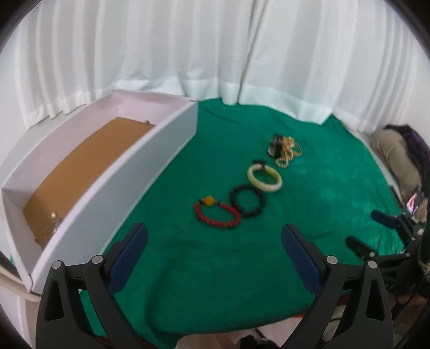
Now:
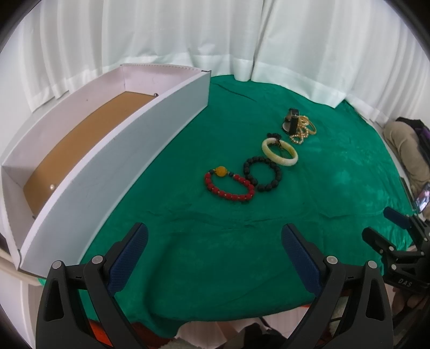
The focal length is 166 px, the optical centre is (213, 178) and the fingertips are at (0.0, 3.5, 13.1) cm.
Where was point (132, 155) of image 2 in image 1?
[127, 189]
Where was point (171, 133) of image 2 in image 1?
[163, 164]
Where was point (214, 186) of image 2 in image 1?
[203, 215]
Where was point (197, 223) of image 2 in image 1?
[189, 249]
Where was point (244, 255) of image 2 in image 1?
[232, 276]
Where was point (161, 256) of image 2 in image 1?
[159, 278]
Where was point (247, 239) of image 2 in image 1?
[234, 261]
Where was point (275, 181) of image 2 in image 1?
[260, 207]
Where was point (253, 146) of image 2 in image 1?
[239, 173]
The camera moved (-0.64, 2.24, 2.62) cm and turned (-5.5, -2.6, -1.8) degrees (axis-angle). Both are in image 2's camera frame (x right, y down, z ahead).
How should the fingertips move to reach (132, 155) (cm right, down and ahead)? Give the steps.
In image 1: (127, 189)
Lens distortion: too large to triangulate
Depth ≈ 21.7 cm
Right of the camera ≈ -11.7 cm
Down from the camera ≈ -3.2 cm
Offset = (right, down, depth) - fingertips = (-11.7, -3.2, 21.7) - (0.0, 3.5, 13.1) = (-11.7, -6.7, 8.6) cm
Between the fingers? no
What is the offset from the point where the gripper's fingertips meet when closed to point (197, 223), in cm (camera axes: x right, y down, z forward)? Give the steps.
In image 1: (189, 249)
Lens distortion: small
Corrected for the turn = (189, 249) rotated by (5.5, 2.6, 1.8) degrees = (195, 230)
Parallax in y = 230 - 223 = 7 px, too small to triangulate
Depth ≈ 21.2 cm
Right of the camera ≈ -2.2 cm
Down from the camera ≈ 6.0 cm
Offset = (right, down, depth) - fingertips = (-2.2, 6.0, 21.2) - (0.0, 3.5, 13.1) = (-2.2, 2.5, 8.1) cm
Between the fingers? no
